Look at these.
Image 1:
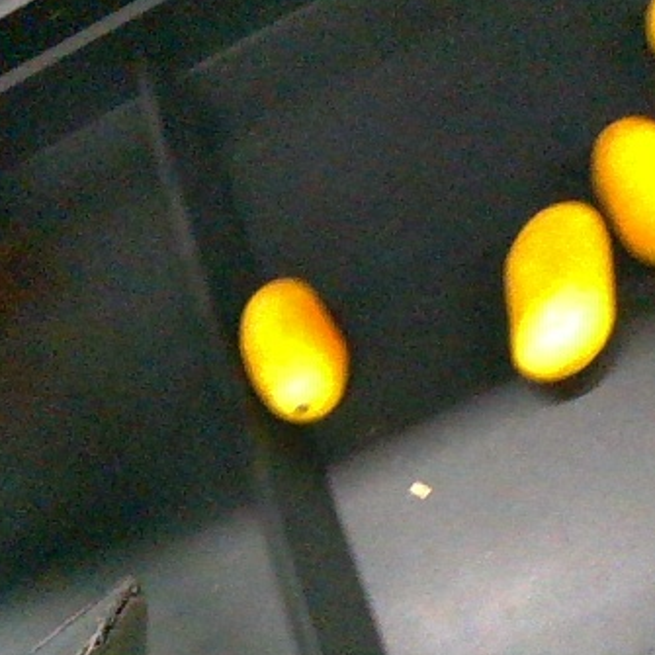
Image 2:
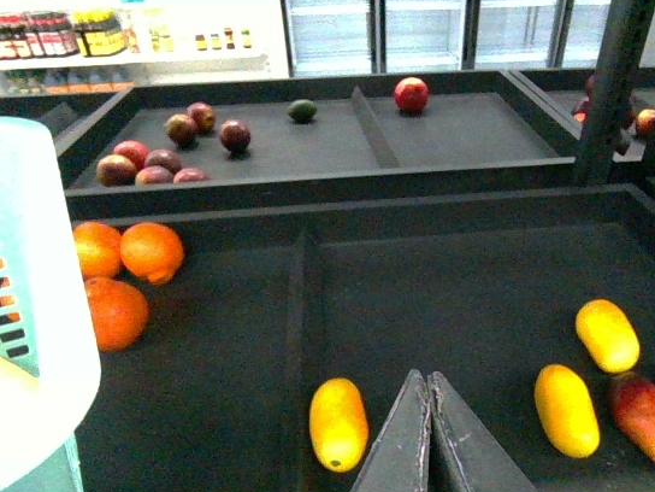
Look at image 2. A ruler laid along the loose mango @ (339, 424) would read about 10.5 centimetres.
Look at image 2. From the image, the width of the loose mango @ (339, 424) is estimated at 6.3 centimetres.
